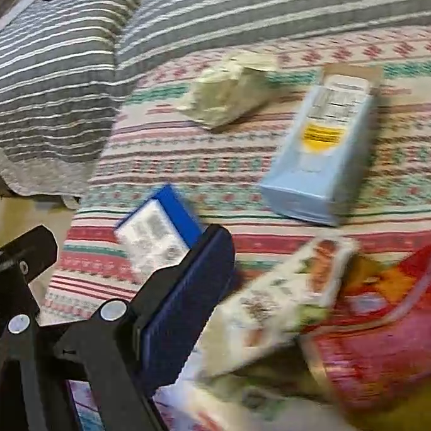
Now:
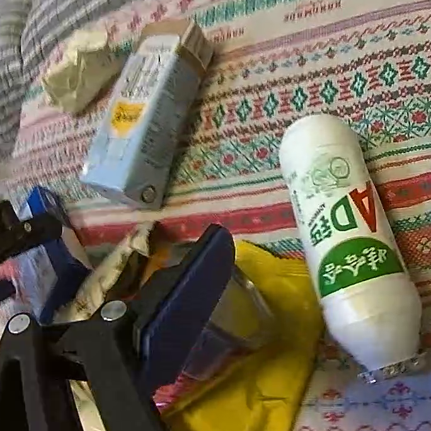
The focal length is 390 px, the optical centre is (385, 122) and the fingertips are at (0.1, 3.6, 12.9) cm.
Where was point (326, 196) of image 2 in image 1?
out of view
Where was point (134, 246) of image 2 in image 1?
[350, 253]
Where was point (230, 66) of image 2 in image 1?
[401, 117]
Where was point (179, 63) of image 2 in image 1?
[372, 104]
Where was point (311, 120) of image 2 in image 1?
out of view
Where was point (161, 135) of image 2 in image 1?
[356, 160]
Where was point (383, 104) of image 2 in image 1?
out of view
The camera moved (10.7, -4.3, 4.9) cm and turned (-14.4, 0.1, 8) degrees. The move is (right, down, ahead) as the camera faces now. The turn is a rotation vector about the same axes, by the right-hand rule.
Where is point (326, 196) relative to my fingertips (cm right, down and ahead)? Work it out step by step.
In image 1: out of view, so can't triangulate
Depth: about 14.6 cm
Right of the camera = (x - centre x) * depth / focal length = (326 - 385) * 14.6 / 390 = -2.2 cm
Down from the camera = (y - centre y) * depth / focal length = (196 - 122) * 14.6 / 390 = 2.8 cm
Offset = (right, down, depth) - fingertips = (-2.2, 2.8, 14.6) - (0.1, 3.6, 12.9) = (-2.3, -0.8, 1.7) cm
Is that point where the fingertips would close? no
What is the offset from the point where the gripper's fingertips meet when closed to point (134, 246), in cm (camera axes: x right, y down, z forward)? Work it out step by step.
In image 1: (350, 253)
Lens distortion: too large to triangulate
Depth: about 16.6 cm
Right of the camera: about -13.1 cm
Down from the camera: about 6.5 cm
Offset = (right, down, depth) - fingertips = (-13.1, 6.5, 16.6) - (0.1, 3.6, 12.9) = (-13.2, 2.9, 3.7) cm
Is that point where the fingertips would close? no
